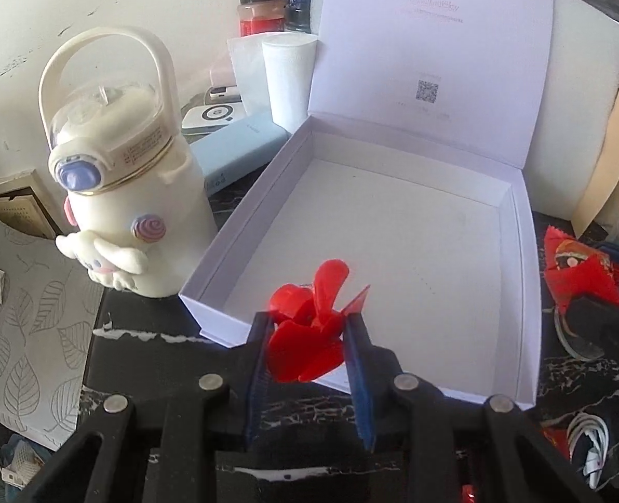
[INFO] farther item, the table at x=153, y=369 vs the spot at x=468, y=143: spot at x=468, y=143
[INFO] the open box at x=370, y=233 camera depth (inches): 11.0
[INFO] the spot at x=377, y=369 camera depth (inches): 3.2
